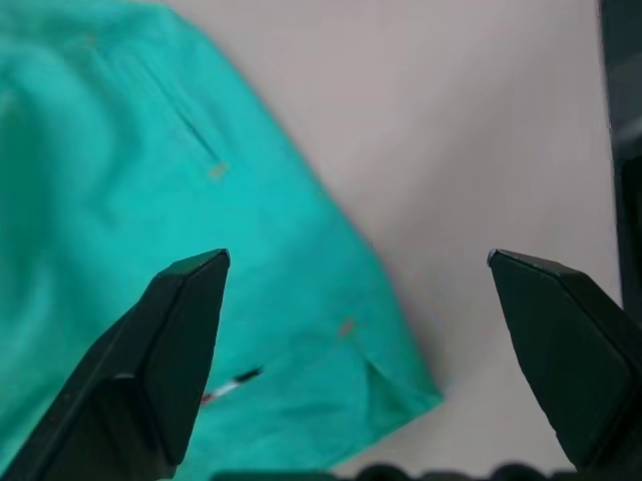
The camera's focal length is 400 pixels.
What's the depth to point (x=294, y=279), in cm?
17.2

closer to camera: point (x=270, y=388) or point (x=135, y=434)?
point (x=135, y=434)

i need the depth for point (x=108, y=271)
Answer in cm.
18.3

Give the depth of point (x=232, y=216) relative to the camera. Answer in cm.
18.3

What's the range from the camera to point (x=168, y=184), in cm?
19.1

How far is point (x=565, y=443) from me, looking through this camera, in cm?
7.3

